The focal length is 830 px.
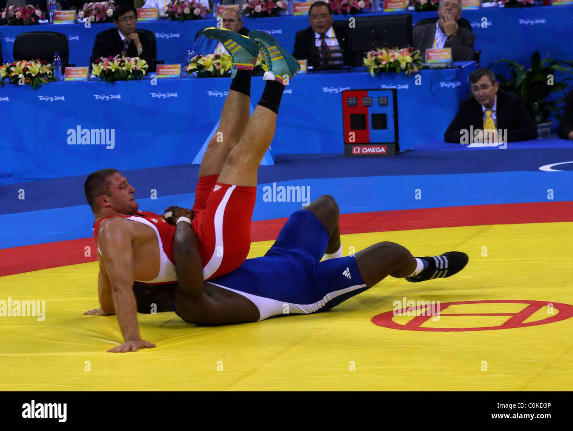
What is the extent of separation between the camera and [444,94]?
331 inches

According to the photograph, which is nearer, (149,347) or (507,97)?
(149,347)

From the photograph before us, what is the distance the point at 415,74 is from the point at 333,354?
5908 mm

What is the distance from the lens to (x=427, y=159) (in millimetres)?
7918

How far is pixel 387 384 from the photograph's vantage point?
2547mm

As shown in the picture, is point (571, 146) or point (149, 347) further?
point (571, 146)

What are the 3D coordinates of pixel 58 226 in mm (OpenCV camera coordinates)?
(-1696, 85, 6199)

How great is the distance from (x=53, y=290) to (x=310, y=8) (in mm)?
5770

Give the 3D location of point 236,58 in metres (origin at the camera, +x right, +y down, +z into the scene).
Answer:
(-0.24, -0.75, 4.00)

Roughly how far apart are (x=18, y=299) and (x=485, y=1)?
717cm

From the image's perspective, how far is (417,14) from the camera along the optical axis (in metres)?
9.74

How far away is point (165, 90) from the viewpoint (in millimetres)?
8906

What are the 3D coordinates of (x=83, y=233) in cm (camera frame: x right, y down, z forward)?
(-146, 13, 600)

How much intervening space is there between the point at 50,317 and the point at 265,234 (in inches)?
80.8

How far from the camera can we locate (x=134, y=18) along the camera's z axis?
9.82 m

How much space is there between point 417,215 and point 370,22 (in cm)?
359

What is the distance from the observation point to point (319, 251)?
150 inches

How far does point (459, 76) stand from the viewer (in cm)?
841

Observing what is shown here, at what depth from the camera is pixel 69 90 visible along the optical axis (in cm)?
908

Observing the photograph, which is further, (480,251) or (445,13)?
(445,13)

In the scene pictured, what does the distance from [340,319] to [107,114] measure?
6.12m

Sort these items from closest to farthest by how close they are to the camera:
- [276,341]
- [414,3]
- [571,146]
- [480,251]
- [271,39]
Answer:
[276,341] < [271,39] < [480,251] < [571,146] < [414,3]

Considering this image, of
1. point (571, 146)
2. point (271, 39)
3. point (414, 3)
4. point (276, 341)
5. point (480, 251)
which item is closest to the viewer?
point (276, 341)
